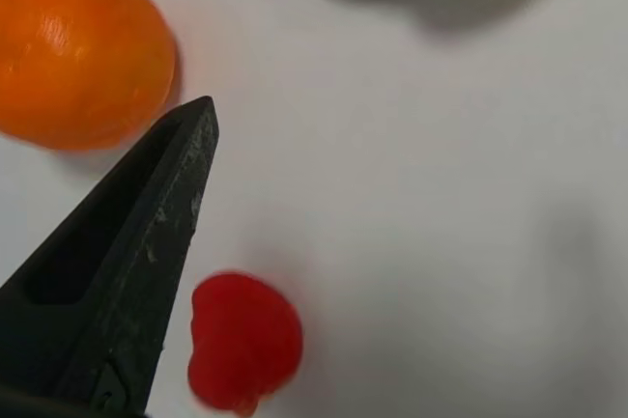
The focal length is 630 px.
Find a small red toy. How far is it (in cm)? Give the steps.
Pixel: (243, 344)
Edges: (242, 417), (250, 274)
Size in the image = √((250 − 242)² + (417 − 274)²) = 143 px
Physical size ≈ 5.1 cm
Distance = focal length × physical size ÷ size in the image = 630 × 5.1 ÷ 143 = 22.5 cm
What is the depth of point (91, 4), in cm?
22.4
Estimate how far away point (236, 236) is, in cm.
26.1
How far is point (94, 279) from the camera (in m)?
0.076
